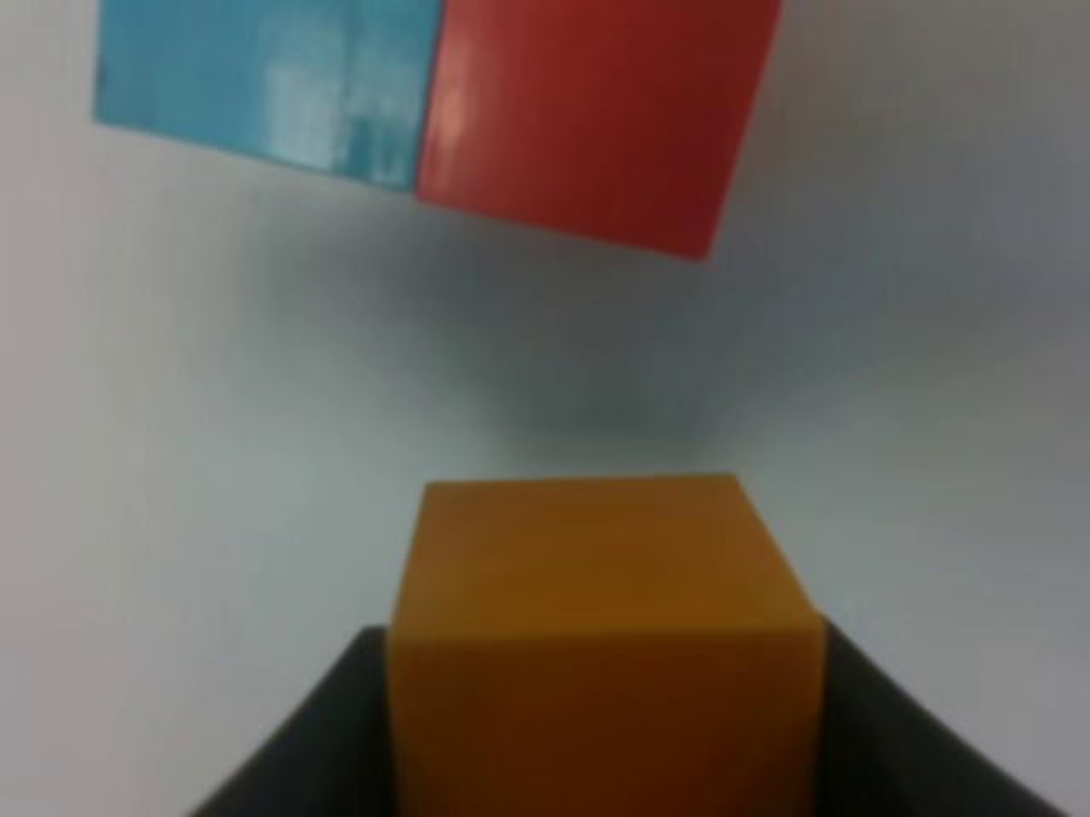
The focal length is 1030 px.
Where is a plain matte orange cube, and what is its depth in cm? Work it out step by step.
Location: (607, 642)
Opposite edges: (389, 646), (823, 646)
Size in pixels = 823 - 389 = 434 px
Physical size: about 4.1 cm
Distance = focal length * physical size / size in pixels = 1030 * 4.1 / 434 = 9.7 cm
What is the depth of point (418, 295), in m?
0.182
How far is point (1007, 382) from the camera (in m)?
0.189
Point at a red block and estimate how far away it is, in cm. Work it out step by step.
Location: (588, 118)
Opposite edges: (434, 81), (743, 130)
Size in pixels = sqrt((743 - 434)^2 + (130 - 81)^2) = 313 px
Physical size: about 3.9 cm
Distance = focal length * physical size / size in pixels = 1030 * 3.9 / 313 = 12.8 cm
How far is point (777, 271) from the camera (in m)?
0.181
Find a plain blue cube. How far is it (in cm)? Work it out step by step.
Location: (309, 84)
Opposite edges: (97, 71), (428, 95)
Size in pixels = sqrt((428 - 97)^2 + (95 - 71)^2) = 332 px
Physical size: about 3.9 cm
Distance = focal length * physical size / size in pixels = 1030 * 3.9 / 332 = 12.1 cm
